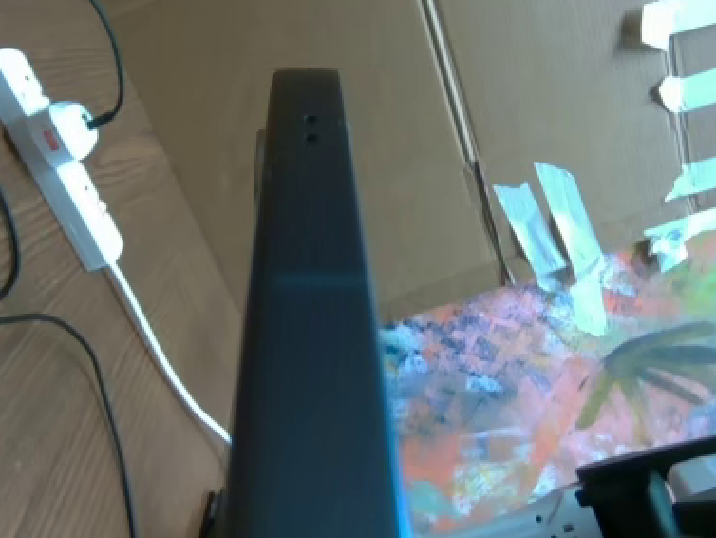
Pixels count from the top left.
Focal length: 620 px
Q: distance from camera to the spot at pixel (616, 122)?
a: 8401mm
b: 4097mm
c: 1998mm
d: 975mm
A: d
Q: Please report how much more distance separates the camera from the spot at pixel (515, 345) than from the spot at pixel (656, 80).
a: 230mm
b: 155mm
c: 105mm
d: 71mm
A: b
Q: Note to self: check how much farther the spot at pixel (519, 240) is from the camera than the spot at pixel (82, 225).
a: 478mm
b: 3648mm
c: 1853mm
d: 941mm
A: a
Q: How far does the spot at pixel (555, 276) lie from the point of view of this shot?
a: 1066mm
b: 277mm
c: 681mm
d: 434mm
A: a
